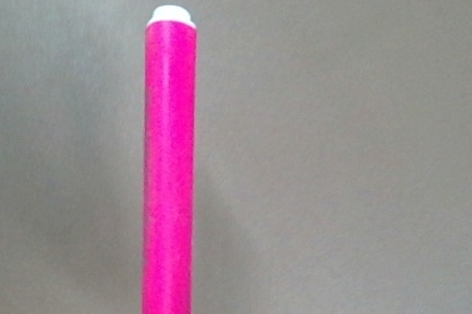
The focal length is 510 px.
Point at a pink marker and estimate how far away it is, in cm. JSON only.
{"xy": [170, 29], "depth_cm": 12.8}
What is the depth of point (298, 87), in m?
0.259
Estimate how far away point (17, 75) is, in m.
0.260
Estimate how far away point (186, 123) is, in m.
0.135
